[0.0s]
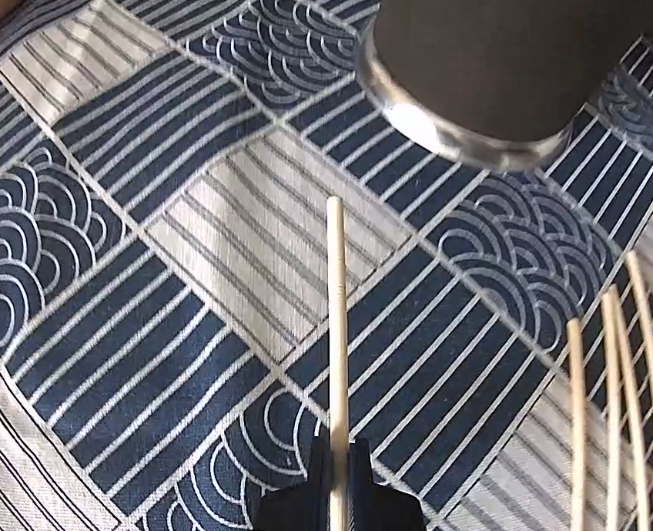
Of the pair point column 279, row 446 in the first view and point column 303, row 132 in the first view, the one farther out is point column 303, row 132 in the first view.
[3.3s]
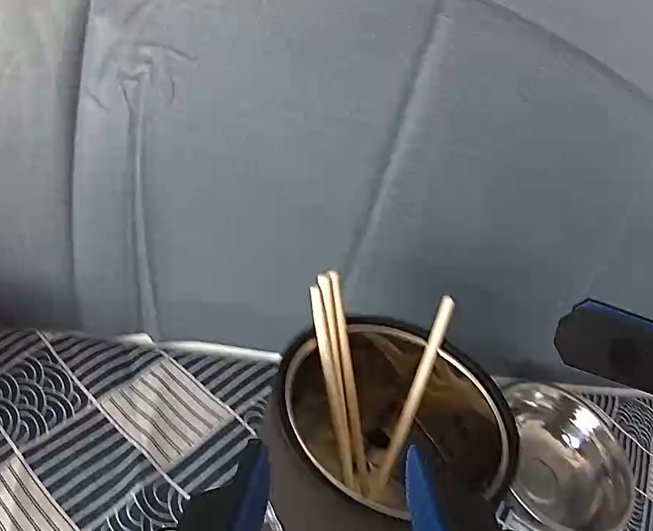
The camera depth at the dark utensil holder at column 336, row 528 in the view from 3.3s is 5.8in.
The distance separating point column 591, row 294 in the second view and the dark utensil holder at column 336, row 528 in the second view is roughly 13.4in.
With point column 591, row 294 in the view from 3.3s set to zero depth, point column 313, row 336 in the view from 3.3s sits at -7.4in.
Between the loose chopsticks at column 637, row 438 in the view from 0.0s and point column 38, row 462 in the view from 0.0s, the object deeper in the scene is the loose chopsticks at column 637, row 438 in the view from 0.0s.
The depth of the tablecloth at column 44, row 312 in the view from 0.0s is 5.8in.
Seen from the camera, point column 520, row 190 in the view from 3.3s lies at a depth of 12.4in.
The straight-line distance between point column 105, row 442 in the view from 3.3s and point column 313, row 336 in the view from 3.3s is 7.7in.
